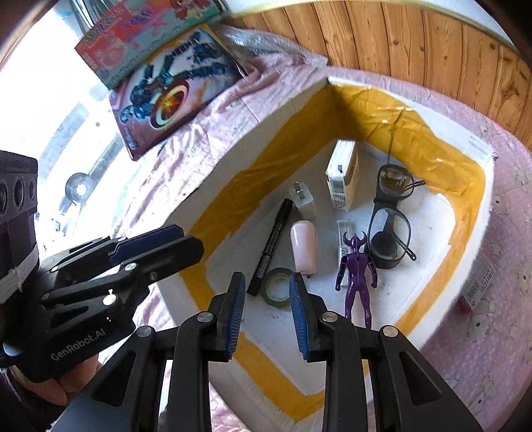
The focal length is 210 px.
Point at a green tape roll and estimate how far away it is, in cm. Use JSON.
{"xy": [278, 287], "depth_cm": 23.5}
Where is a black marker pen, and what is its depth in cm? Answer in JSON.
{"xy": [271, 244], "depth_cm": 25.6}
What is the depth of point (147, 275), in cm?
9.4
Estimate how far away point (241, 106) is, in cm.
44.9
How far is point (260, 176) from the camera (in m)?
0.245
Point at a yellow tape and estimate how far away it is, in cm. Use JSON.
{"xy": [392, 116], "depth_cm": 18.0}
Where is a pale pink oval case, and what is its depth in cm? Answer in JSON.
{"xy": [303, 247], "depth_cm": 21.3}
